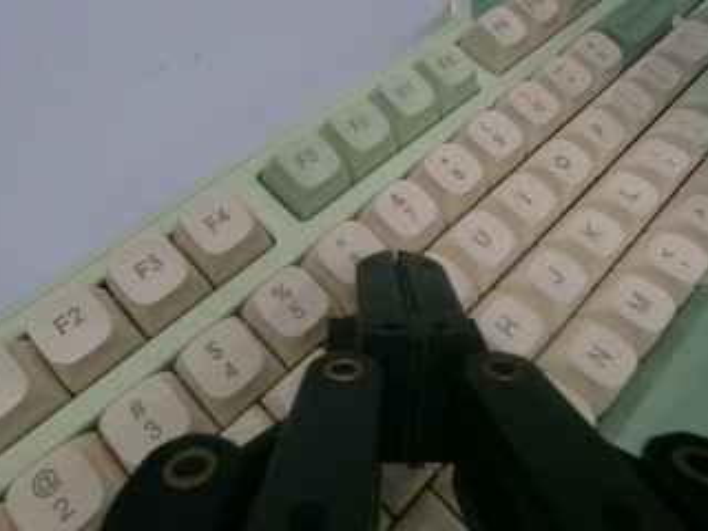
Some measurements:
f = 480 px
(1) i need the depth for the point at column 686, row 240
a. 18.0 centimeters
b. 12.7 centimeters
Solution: b. 12.7 centimeters
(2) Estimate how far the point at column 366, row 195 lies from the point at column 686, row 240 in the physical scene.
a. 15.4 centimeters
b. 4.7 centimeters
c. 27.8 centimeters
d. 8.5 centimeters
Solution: d. 8.5 centimeters
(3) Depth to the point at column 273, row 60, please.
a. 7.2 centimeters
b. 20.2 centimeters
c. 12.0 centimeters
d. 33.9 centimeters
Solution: b. 20.2 centimeters
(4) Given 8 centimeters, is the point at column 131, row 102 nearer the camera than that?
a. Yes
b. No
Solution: b. No
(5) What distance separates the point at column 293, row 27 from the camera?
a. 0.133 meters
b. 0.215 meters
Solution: b. 0.215 meters
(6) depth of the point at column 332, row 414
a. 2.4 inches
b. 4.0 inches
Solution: a. 2.4 inches
